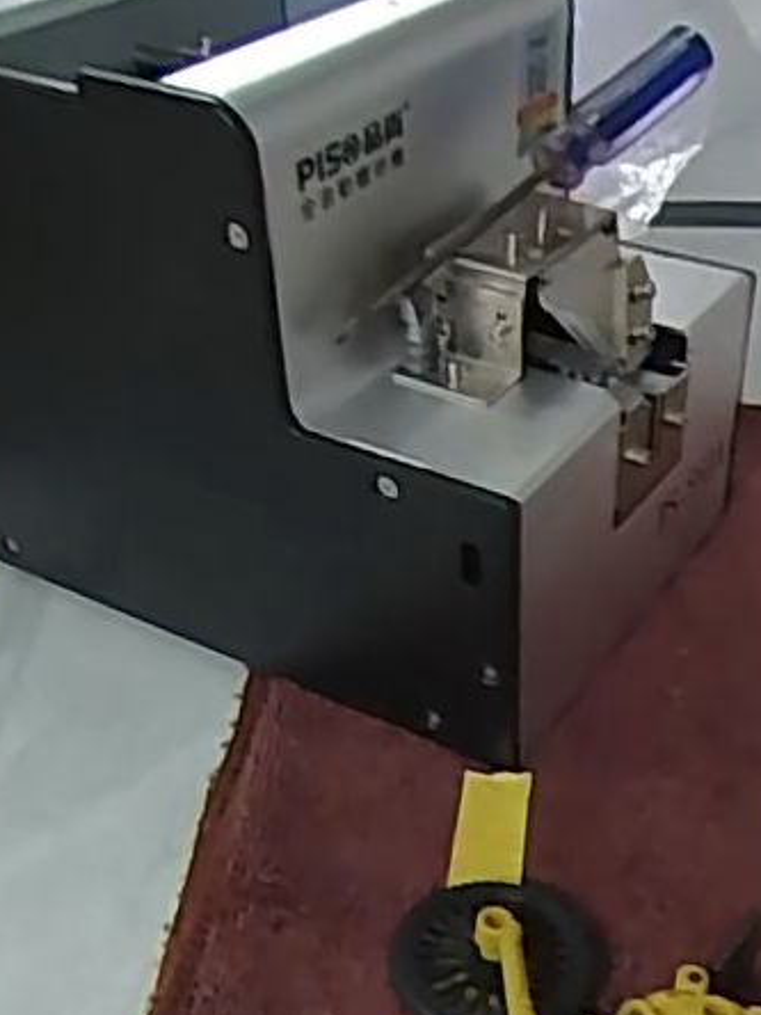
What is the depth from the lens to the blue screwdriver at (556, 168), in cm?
29.7
